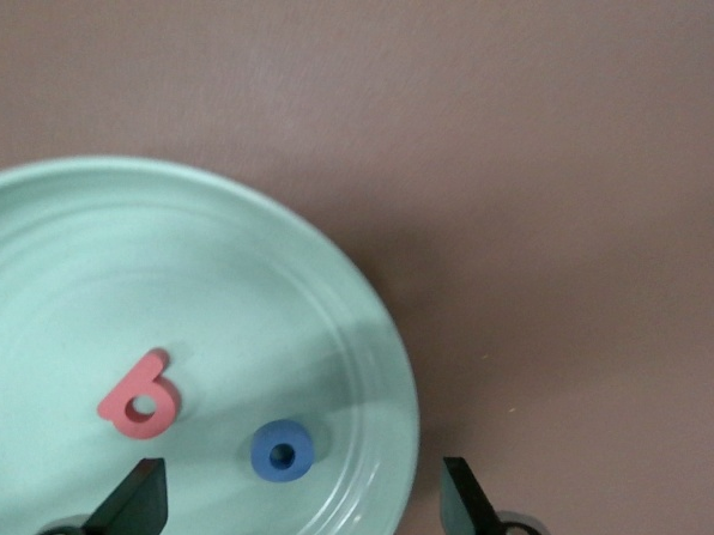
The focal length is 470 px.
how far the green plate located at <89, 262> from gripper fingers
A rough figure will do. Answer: That's about 11 centimetres.
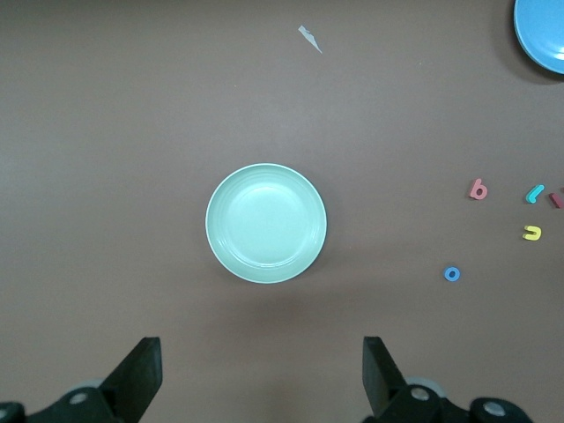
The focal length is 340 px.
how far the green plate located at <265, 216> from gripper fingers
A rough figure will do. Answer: That's about 42 centimetres.
